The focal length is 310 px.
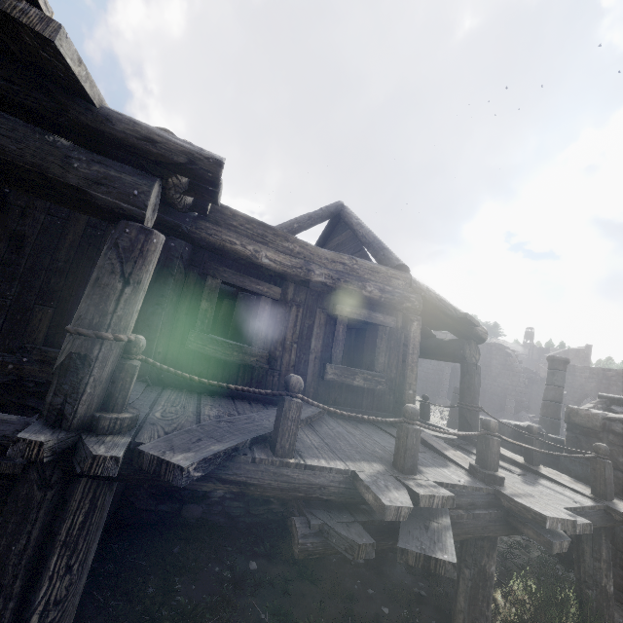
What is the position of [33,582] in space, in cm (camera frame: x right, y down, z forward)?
(-200, 195, 224)

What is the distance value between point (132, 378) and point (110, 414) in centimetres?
32

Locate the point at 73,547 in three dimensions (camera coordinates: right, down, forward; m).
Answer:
(-1.78, 1.77, 2.33)

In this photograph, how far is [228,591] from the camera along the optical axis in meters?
3.73

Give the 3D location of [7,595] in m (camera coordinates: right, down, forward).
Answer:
(-2.08, 1.94, 2.13)

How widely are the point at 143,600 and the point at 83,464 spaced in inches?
89.4

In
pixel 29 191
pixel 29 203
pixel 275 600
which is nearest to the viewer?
pixel 29 191

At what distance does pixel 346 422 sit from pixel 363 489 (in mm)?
2362

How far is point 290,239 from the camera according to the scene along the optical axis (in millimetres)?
5660

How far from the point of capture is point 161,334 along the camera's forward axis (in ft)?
15.3

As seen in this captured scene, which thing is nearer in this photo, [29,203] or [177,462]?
[177,462]

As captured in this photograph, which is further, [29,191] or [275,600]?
[275,600]

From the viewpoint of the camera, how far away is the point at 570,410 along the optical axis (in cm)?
674

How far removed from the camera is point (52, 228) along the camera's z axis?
14.3ft

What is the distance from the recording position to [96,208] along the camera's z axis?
8.98 ft

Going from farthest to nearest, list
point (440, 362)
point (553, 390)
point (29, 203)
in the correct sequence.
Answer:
point (440, 362) > point (553, 390) > point (29, 203)

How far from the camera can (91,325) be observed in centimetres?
253

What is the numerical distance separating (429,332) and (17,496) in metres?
8.29

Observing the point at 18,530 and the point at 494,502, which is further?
the point at 494,502

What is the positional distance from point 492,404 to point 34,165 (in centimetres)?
3394

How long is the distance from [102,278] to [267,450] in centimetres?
218

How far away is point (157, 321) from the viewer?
4.64 m

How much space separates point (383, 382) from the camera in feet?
19.7
